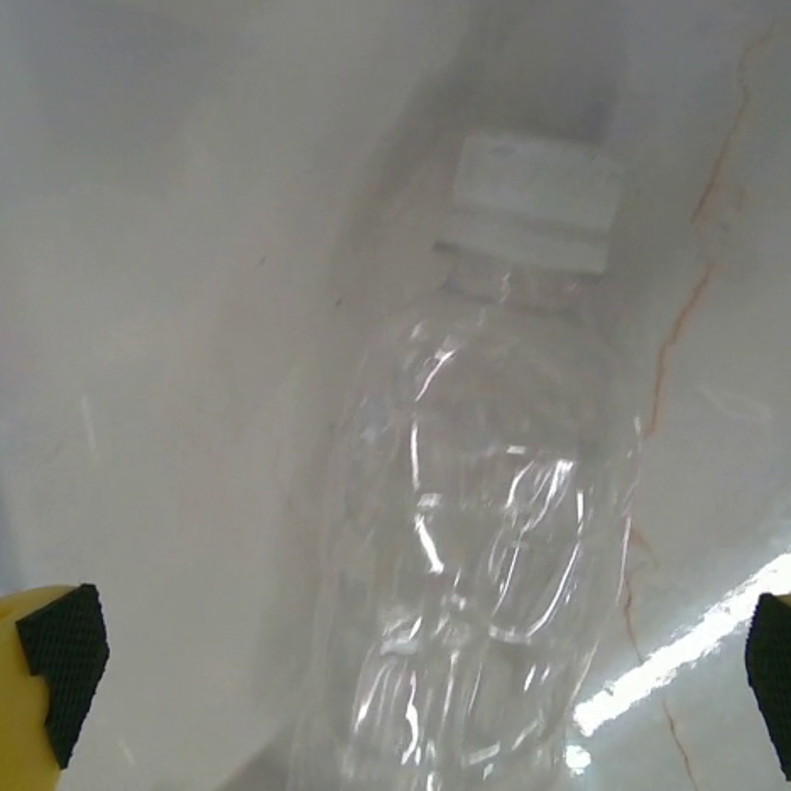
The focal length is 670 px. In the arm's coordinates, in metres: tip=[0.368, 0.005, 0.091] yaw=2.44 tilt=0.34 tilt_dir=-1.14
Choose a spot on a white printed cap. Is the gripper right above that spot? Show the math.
White printed cap: pixel (534, 198)
Going straight down, the gripper lands at: (518, 434)
Gap right in the picture ≈ 0.005 m
Gap up in the picture ≈ 0.056 m
Picture right, in the arm's axes = (cos(yaw), sin(yaw)) = (cos(2.44), sin(2.44)) = (-0.764, 0.645)
Picture up, in the arm's axes = (-sin(yaw), cos(yaw)) = (-0.645, -0.764)
Move = gap right × picture right + gap up × picture up = 0.005 × (-0.764, 0.645) + 0.056 × (-0.645, -0.764) = (-0.040, -0.040) m
Target = tip + move = (0.368, 0.005) + (-0.040, -0.040) = (0.328, -0.035) m
Length of the move = √((-0.040)² + (-0.040)²) = 0.057 m
Lined up (within 0.02 m)? 0.057 ≥ 0.02, so no
